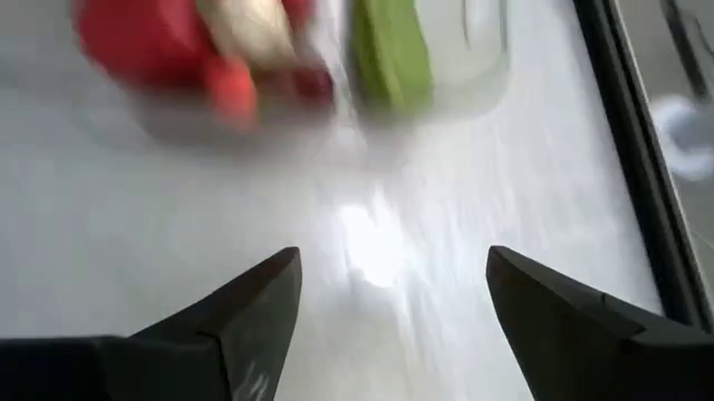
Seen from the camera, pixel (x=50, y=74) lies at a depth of 0.266 metres.
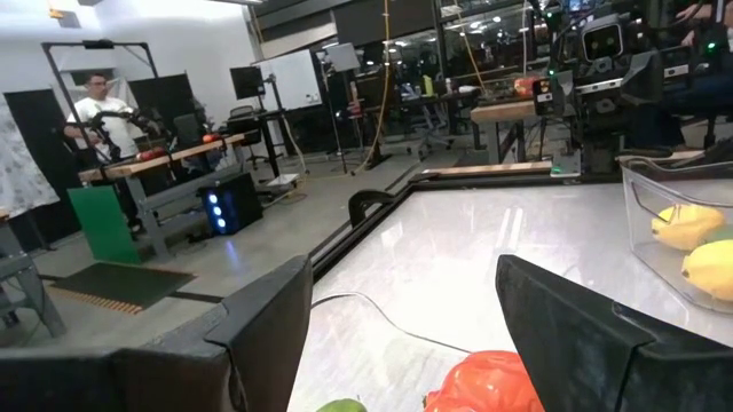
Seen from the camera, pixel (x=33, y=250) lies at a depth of 3.604 metres.
